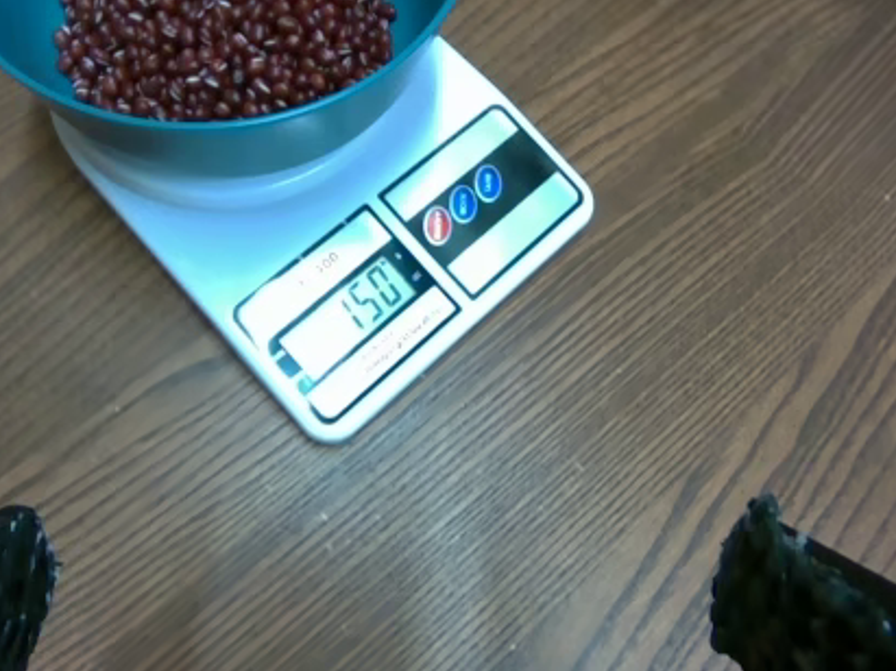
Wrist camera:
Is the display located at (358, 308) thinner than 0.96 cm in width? No
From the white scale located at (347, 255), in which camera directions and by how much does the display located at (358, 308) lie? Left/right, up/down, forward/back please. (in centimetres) 0.4 cm right; 2.0 cm down; 0.5 cm back
